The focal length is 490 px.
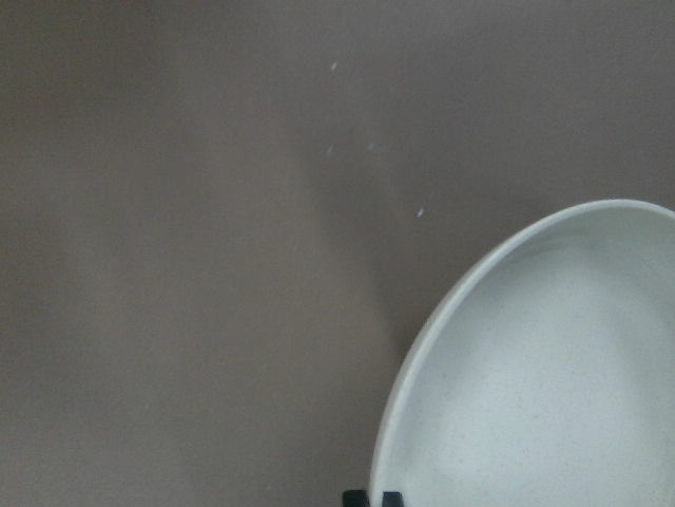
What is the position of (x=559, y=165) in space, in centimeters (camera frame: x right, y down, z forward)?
(10.9, -4.5, 24.2)

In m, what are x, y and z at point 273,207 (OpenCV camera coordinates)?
(-0.029, -0.022, 0.218)

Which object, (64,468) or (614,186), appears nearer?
(64,468)

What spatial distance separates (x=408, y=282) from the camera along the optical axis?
0.750 ft

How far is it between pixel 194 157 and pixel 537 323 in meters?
0.163

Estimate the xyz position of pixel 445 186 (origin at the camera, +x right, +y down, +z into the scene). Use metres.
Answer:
(0.051, -0.033, 0.231)

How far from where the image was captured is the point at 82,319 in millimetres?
204

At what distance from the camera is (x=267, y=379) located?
218mm

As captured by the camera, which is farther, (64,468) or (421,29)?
(421,29)

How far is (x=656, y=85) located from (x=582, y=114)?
1.81 inches

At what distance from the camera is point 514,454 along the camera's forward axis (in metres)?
0.197

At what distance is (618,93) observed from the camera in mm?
247

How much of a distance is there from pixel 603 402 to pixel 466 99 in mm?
149

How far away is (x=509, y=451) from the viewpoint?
0.197 meters

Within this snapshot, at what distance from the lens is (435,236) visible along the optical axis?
0.757ft

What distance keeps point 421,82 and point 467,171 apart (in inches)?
1.84

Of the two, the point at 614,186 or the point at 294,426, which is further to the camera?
the point at 614,186

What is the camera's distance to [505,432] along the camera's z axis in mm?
198

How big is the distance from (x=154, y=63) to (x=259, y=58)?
45 millimetres

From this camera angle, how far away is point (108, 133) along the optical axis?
0.675ft
